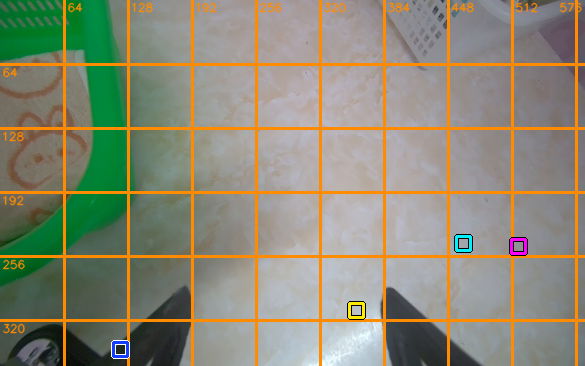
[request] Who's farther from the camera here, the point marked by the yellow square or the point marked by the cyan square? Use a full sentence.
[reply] When the point marked by the yellow square and the point marked by the cyan square are compared by camera distance, the farther is the point marked by the cyan square.
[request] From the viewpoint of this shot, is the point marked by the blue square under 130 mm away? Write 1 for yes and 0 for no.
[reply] 1
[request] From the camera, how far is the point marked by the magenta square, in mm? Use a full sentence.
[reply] The depth at the point marked by the magenta square is 246 mm.
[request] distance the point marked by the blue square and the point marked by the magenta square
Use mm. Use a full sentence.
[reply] The point marked by the blue square and the point marked by the magenta square sit about 380 mm from each other.
